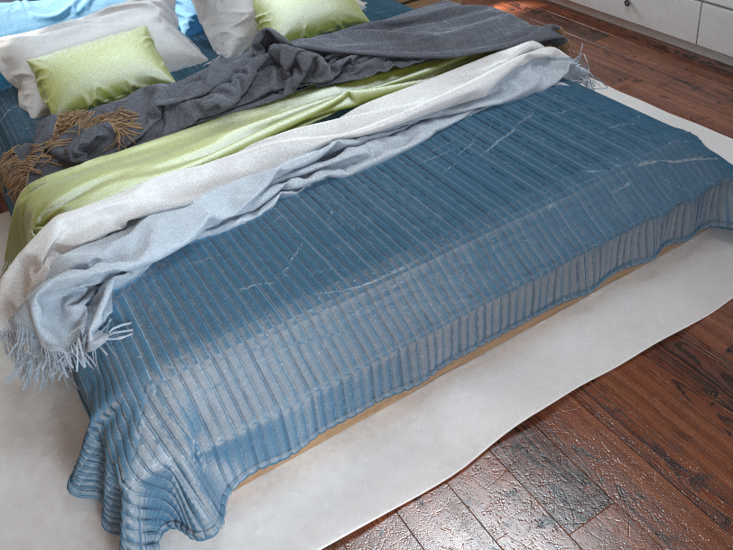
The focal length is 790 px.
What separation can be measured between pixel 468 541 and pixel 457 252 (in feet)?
2.18

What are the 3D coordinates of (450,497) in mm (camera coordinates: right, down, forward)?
(182, 479, 1887)

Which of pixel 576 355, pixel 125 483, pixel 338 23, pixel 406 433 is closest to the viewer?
pixel 125 483

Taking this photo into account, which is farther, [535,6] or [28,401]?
[535,6]

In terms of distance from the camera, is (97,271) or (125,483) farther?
(97,271)

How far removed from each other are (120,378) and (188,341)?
0.17 meters

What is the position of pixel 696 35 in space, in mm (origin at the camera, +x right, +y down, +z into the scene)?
(1465, -1048, 3413)

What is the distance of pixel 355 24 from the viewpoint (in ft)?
10.6

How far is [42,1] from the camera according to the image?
310 cm

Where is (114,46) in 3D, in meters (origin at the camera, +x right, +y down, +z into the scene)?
(-0.95, -0.85, 2.83)

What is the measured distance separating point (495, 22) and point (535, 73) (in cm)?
33

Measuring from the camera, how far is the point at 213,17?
10.4 feet

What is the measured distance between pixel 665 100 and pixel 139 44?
2117mm

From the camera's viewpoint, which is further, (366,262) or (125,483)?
(366,262)

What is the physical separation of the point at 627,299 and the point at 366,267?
778 millimetres

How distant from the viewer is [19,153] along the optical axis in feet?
8.52

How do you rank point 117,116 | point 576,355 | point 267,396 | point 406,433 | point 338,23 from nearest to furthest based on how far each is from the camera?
1. point 267,396
2. point 406,433
3. point 576,355
4. point 117,116
5. point 338,23

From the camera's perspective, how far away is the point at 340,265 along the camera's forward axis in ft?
6.71

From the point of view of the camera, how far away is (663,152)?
237cm

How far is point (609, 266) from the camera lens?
7.46 feet

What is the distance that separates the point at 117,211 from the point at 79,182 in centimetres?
20

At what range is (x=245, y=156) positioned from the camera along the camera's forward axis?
7.70 ft

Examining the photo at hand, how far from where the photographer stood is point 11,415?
2103 millimetres
